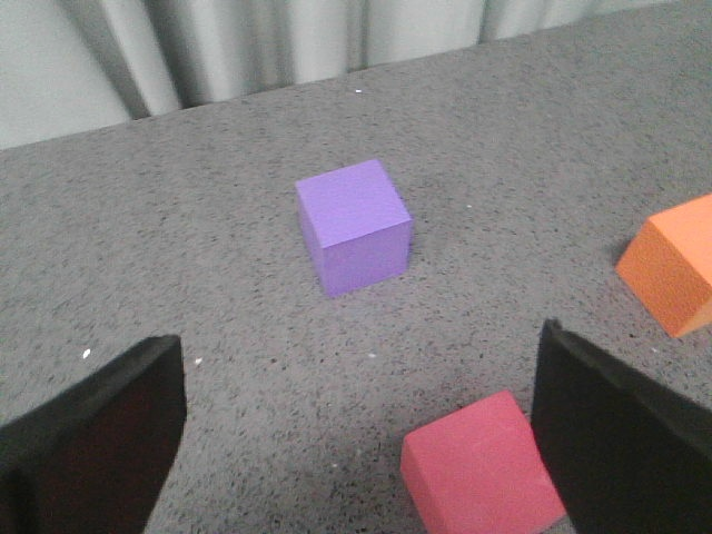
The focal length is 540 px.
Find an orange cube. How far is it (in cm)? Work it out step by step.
Position in the image: (665, 264)
Edge pixels: (664, 211), (664, 327)
Size in the image = 327 - 211 = 116 px
Actual size ~ 7.7 cm
Distance from the camera = focal length * actual size / size in the image = 540 * 7.7 / 116 = 35.8 cm
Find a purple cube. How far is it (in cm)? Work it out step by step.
Position in the image: (357, 223)
Edge pixels: (338, 170), (375, 282)
Size in the image = sqrt((375 - 338)**2 + (282 - 170)**2) = 118 px
Actual size ~ 8.2 cm
Distance from the camera = focal length * actual size / size in the image = 540 * 8.2 / 118 = 37.5 cm
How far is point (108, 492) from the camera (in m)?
0.08
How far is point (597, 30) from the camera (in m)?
0.57
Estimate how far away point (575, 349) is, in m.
0.09
